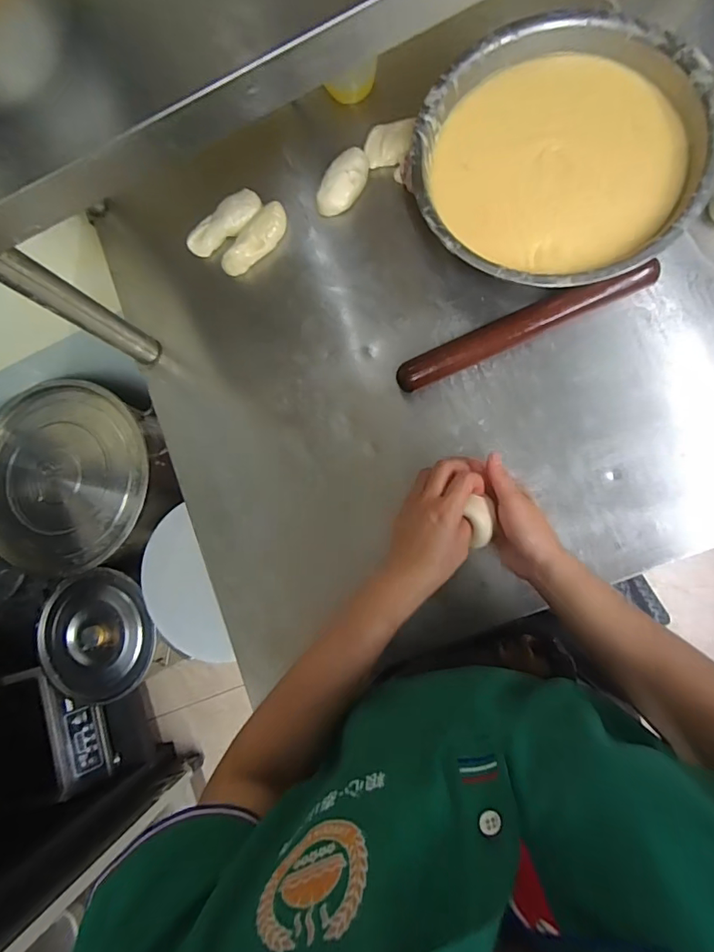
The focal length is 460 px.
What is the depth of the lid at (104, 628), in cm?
115.1
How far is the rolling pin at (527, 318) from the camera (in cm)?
56.6
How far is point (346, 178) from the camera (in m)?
0.615
